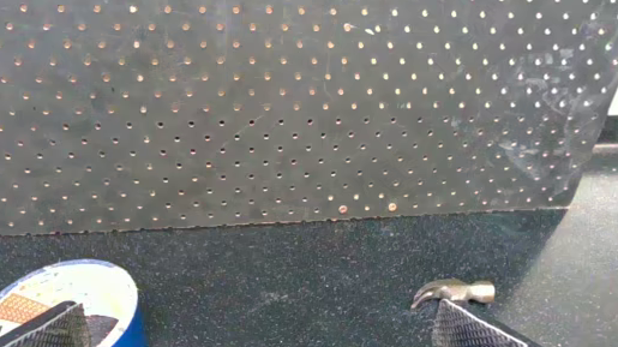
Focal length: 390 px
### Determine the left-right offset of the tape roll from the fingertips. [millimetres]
For the tape roll: 119 mm left.

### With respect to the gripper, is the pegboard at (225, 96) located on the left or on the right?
The answer is left.

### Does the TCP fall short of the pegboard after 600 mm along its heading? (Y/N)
N

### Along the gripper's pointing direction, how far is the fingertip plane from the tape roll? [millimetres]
Estimated 130 mm.

